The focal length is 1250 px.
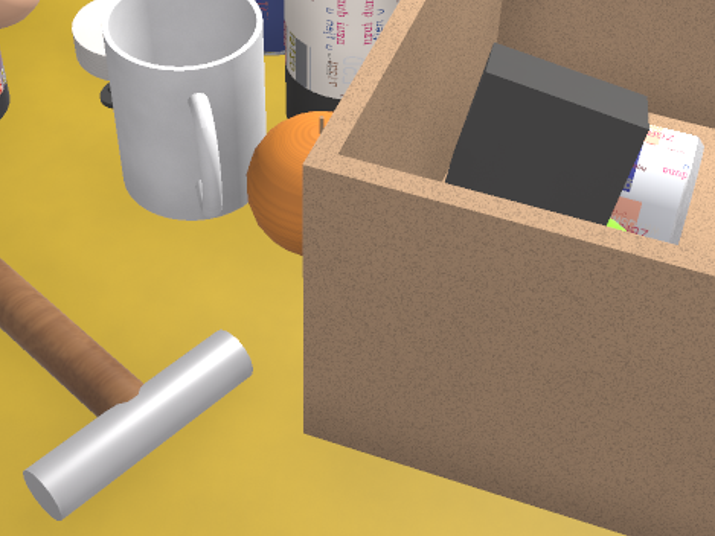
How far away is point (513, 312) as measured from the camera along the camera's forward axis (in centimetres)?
47.7

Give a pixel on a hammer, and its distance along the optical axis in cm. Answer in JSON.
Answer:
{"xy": [32, 325], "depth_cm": 59.4}

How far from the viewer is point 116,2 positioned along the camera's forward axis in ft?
2.095

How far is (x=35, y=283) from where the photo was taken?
64.4 cm

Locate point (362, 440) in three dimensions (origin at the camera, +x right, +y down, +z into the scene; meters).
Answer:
(0.002, 0.079, 0.573)

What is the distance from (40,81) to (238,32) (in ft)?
0.507

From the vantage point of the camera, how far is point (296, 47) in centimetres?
68.1

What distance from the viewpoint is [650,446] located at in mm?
504

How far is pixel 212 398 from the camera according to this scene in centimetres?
58.0

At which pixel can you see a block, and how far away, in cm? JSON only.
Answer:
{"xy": [549, 137], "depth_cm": 51.9}

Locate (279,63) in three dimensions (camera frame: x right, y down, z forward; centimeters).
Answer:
(-4.8, -12.8, 77.3)

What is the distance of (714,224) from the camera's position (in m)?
0.682

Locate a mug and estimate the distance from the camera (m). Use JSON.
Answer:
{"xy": [186, 95], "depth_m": 0.614}

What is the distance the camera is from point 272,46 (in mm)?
768
